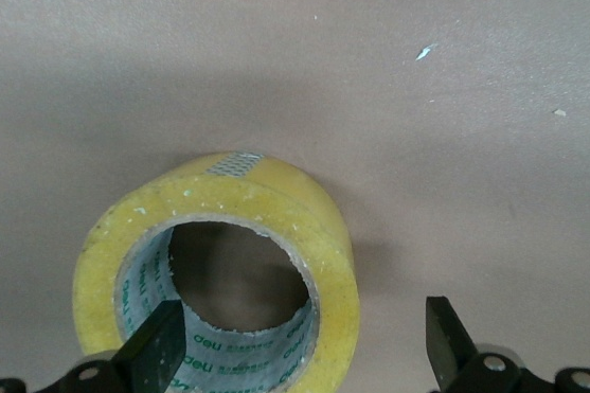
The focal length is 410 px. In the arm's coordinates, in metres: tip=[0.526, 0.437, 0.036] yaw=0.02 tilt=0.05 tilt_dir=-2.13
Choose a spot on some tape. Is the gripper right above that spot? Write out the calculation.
Tape: at (291, 363)
Where the gripper would land: (306, 305)
Gap right in the image ≈ -0.004 m
Gap up in the image ≈ -0.018 m
Image right, in the arm's axes = (cos(yaw), sin(yaw)) = (cos(0.02), sin(0.02)) = (1.000, 0.020)
Image up, in the arm's axes = (-sin(yaw), cos(yaw)) = (-0.020, 1.000)
Move = gap right · image right + gap up · image up = -0.004 · (1.000, 0.020) + (-0.018) · (-0.020, 1.000) = (-0.004, -0.018) m
Target = tip + move = (0.526, 0.437) + (-0.004, -0.018) = (0.522, 0.419) m
Distance to move = √((-0.004)² + (-0.018)²) = 0.018 m
Lined up (within 0.02 m)? 0.018 < 0.02, so yes
